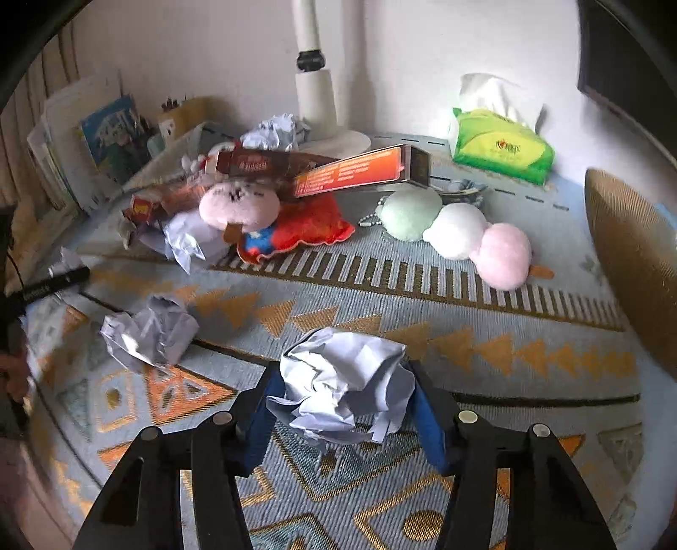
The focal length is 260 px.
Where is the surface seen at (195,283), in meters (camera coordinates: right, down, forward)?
(-0.112, -0.012, 0.181)

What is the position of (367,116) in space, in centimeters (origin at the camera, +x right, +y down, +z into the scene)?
(4.0, -26.9, 31.9)

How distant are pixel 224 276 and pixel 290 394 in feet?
0.396

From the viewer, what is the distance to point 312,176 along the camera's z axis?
15.2cm

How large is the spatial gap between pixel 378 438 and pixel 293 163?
16.6 centimetres

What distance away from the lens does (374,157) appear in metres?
0.112

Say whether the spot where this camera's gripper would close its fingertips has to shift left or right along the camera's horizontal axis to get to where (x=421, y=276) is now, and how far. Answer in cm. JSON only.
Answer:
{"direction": "right", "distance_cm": 5.1}

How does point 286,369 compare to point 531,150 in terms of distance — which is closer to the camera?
point 286,369

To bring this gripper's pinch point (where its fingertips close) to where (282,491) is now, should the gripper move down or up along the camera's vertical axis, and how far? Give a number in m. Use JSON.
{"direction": "down", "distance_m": 0.051}

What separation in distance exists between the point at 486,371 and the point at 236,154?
7.34 inches

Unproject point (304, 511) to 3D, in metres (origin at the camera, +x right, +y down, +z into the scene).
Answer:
(-0.016, 0.095, 0.087)

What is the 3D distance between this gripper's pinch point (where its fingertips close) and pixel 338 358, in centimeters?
4.0

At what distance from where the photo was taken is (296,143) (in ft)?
0.787

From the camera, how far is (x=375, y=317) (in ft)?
0.491

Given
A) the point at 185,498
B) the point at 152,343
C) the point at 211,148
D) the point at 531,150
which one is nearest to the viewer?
the point at 185,498

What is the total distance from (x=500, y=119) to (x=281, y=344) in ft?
1.143

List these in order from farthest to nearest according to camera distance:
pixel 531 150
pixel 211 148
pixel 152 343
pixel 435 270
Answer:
pixel 211 148 > pixel 531 150 > pixel 435 270 > pixel 152 343

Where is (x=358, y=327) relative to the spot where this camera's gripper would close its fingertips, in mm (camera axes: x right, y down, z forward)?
(9, -20, 16)

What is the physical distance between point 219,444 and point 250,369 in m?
0.072

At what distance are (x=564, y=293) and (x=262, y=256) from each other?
232mm

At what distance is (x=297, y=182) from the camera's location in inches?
6.46

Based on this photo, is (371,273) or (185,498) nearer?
(185,498)

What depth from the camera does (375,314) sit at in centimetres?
15.1

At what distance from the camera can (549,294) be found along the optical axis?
0.149m

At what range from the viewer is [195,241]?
0.497 ft

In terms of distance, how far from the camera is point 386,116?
31.0 centimetres

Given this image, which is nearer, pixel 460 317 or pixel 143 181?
pixel 460 317
